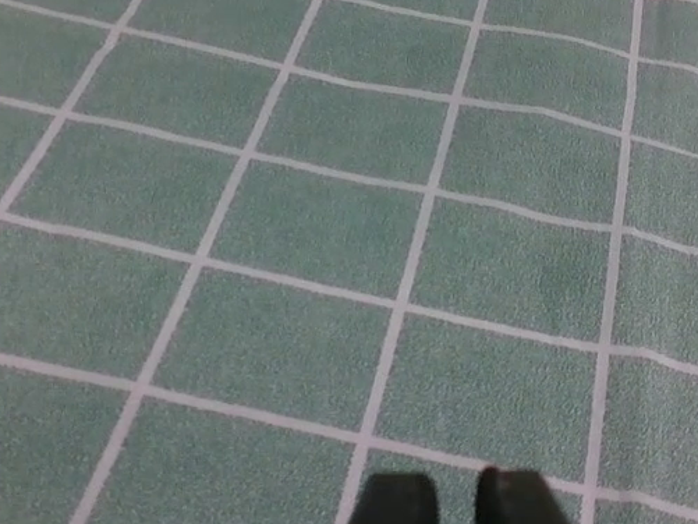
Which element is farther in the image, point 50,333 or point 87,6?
point 87,6

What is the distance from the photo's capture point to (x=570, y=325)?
0.988 feet

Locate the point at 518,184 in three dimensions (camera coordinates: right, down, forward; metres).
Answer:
(0.046, -0.021, 0.335)

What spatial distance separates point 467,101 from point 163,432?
0.466ft

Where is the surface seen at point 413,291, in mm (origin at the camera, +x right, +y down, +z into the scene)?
(16, 7, 304)

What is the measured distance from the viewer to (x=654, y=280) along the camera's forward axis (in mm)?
315

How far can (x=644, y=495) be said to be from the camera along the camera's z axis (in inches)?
10.58

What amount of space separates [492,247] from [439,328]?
3.3 cm

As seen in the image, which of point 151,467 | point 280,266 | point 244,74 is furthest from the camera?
point 244,74

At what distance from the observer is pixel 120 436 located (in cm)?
26.6

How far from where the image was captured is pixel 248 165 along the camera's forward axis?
0.329 meters

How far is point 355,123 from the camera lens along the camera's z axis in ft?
1.136

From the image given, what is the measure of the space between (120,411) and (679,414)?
12.5 cm

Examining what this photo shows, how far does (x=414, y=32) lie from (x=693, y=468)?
0.540ft

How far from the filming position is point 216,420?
27.1cm

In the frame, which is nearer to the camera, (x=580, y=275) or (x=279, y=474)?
(x=279, y=474)

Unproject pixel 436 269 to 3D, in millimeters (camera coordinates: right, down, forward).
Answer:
(22, 2, 310)

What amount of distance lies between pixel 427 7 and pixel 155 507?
0.641 ft

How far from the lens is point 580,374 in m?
0.291

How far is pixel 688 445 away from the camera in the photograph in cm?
28.0

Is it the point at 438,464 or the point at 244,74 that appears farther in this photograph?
the point at 244,74

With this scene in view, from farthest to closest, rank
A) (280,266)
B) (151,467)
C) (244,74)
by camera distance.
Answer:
(244,74) > (280,266) > (151,467)

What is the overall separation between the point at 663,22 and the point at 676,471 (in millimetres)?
176
